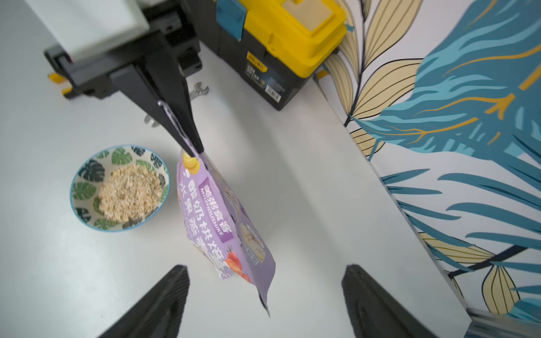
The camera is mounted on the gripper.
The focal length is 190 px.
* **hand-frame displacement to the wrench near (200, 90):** left: 15 cm, then up: 4 cm, then forward: 39 cm
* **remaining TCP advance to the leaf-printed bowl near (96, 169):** 19 cm
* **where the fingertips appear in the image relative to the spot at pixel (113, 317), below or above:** above
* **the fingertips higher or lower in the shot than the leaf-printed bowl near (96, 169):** lower
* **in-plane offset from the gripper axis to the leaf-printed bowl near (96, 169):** left: 26 cm, then down: 4 cm
